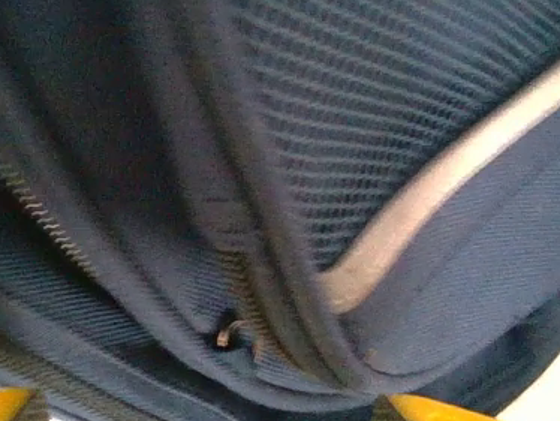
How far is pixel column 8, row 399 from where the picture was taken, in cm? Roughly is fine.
It's 8 centimetres away.

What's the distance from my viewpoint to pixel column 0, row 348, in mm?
100 millimetres.

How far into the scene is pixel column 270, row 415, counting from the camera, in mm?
Close to 136 millimetres.

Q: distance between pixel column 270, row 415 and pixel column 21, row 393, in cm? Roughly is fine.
About 7 centimetres.

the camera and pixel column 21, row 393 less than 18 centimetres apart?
Yes.

